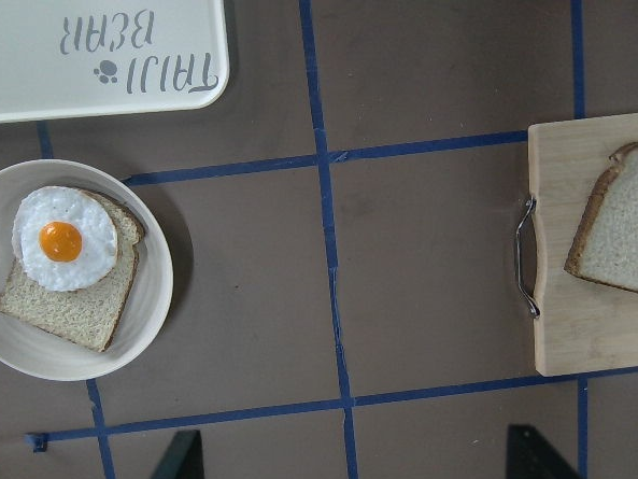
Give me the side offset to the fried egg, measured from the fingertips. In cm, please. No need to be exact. Around 23 cm to the left.
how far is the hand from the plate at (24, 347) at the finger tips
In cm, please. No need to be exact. 41 cm away.
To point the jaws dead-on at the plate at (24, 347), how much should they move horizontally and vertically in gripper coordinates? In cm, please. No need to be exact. The alignment correction needed for the plate at (24, 347) in the end effector's frame is 28 cm to the left and 6 cm down.
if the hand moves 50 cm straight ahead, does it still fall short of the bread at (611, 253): No.
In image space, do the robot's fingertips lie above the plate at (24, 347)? No.
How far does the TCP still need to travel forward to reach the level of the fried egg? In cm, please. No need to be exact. Something like 28 cm.
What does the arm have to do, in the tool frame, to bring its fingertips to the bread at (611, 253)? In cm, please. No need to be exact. Move the gripper 25 cm to the right, 3 cm up and 29 cm forward.
